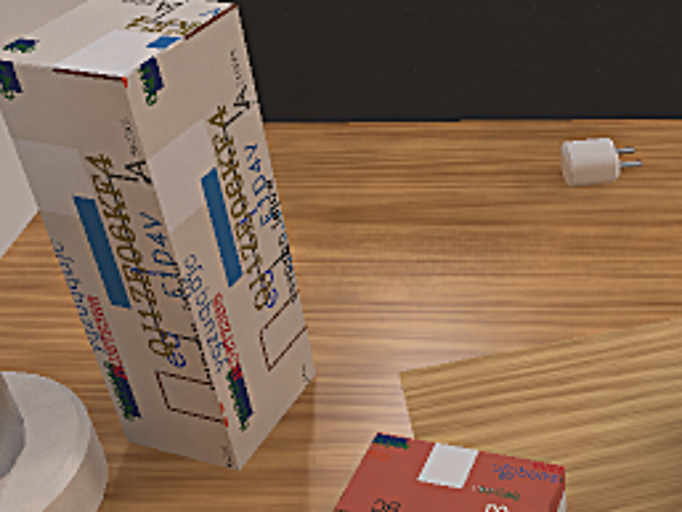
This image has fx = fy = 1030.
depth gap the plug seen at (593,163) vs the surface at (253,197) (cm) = 18.0
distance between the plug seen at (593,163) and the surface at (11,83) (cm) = 36.3
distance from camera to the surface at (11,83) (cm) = 41.2
